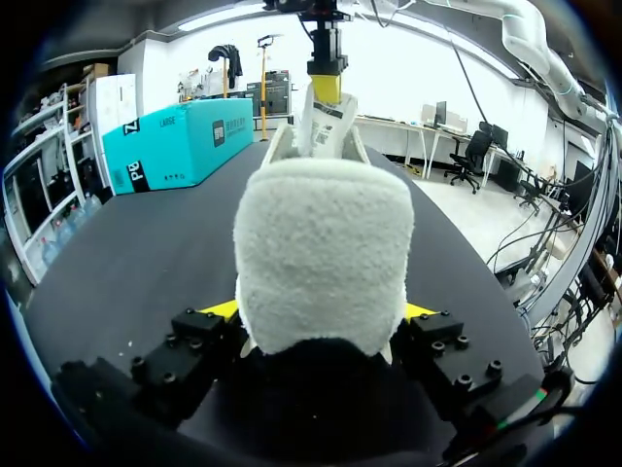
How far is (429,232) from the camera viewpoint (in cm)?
22.6

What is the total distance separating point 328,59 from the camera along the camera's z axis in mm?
96

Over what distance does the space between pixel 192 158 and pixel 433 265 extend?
39.1 centimetres

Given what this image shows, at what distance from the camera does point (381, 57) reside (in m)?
2.170

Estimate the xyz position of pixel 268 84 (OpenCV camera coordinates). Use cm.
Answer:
(-60.5, -185.7, 210.5)

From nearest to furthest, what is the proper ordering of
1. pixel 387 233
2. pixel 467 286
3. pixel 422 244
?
1. pixel 387 233
2. pixel 467 286
3. pixel 422 244

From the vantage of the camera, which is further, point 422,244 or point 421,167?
point 421,167

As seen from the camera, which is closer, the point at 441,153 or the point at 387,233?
the point at 387,233

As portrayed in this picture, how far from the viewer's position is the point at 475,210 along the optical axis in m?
1.922

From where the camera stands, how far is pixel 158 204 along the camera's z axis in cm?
27.2

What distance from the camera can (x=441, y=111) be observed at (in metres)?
2.212

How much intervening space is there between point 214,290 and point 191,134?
28.4 centimetres

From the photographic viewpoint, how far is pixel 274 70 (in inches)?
85.19

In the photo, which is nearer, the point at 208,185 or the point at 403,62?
the point at 208,185

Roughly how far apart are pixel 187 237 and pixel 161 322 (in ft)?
0.368

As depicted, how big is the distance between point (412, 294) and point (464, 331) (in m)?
0.058

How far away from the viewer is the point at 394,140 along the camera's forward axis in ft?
9.834

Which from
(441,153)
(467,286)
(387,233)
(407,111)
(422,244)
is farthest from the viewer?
(441,153)

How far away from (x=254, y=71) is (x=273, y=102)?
2.117 ft

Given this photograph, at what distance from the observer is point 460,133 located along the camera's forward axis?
2.579 metres

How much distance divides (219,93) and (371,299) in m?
3.048

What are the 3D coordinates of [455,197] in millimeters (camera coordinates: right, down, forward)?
(1778, -392, 2153)

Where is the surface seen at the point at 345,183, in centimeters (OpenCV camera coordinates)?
(0.8, -1.2, 5.3)
